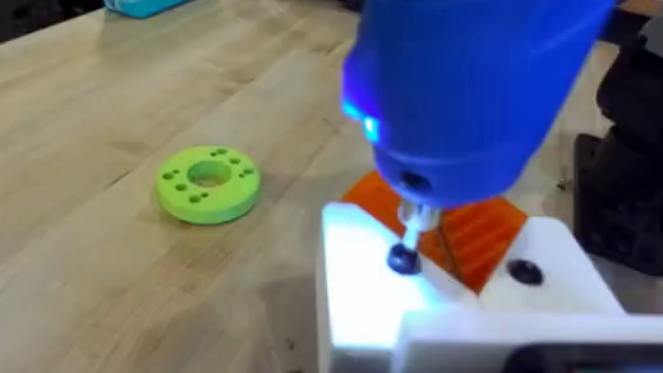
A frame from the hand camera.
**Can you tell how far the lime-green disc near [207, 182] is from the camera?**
The lime-green disc near [207, 182] sits 42 centimeters from the camera.

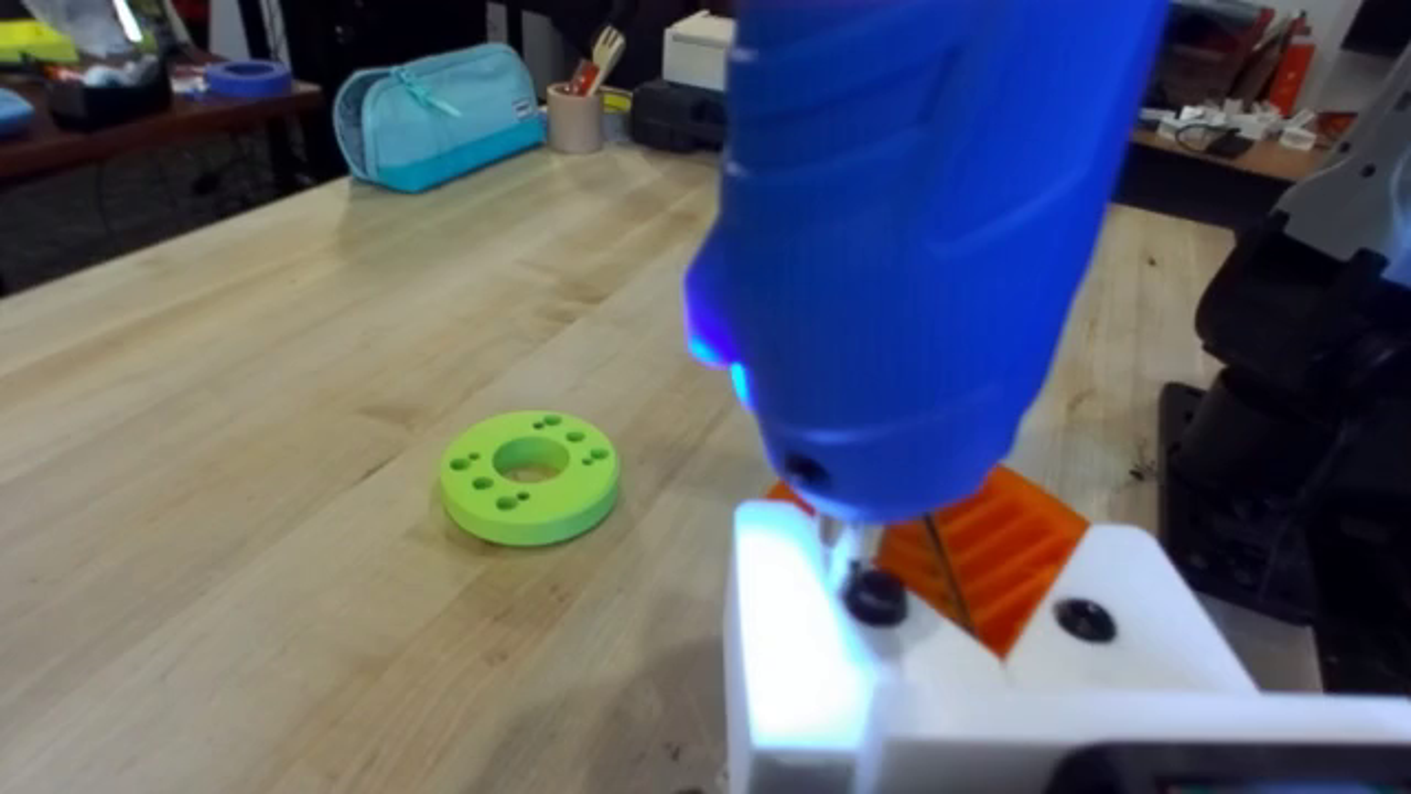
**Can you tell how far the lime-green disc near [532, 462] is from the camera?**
The lime-green disc near [532, 462] sits 42 centimeters from the camera.

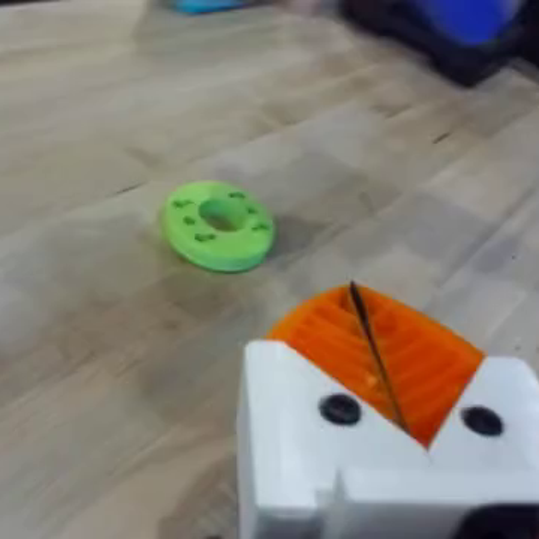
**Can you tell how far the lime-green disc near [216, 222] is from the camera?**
The lime-green disc near [216, 222] sits 44 centimeters from the camera.

